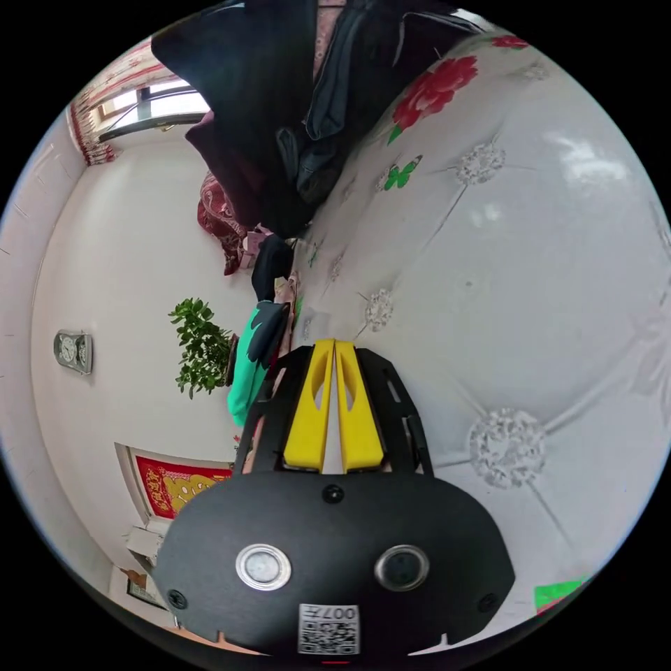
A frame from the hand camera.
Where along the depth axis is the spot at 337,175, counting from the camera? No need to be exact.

341 mm.

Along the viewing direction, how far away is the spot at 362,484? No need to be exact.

48 mm.

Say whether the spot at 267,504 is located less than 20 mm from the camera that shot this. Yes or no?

No.

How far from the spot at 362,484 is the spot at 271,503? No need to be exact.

27 mm.

